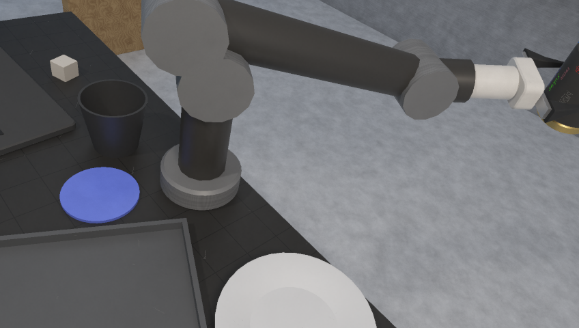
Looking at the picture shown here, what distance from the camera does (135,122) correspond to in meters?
0.581

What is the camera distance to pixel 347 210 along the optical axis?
1736 mm

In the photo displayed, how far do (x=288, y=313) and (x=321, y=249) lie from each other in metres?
1.092

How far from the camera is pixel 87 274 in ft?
1.561

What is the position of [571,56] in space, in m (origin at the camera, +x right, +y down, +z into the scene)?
(0.389, -0.149, 0.621)

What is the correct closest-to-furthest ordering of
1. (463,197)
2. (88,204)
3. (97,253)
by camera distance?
(97,253) < (88,204) < (463,197)

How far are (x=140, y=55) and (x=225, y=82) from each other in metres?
1.952

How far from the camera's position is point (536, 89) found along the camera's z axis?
609 millimetres

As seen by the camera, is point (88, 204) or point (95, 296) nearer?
point (95, 296)

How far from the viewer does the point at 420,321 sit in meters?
1.437

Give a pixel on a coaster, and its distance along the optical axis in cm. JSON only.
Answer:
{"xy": [100, 195], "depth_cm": 55.5}

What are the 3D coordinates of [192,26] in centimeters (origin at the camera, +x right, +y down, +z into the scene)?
(-8.8, -12.6, 41.0)

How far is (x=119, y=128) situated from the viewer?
0.570m

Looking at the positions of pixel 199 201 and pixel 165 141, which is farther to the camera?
pixel 165 141

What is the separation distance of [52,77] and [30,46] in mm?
101

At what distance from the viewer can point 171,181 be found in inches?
21.93

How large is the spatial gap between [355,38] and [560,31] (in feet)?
7.744

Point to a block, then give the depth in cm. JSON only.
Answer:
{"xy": [64, 67], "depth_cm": 69.5}

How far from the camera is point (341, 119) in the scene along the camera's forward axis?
2.190 m
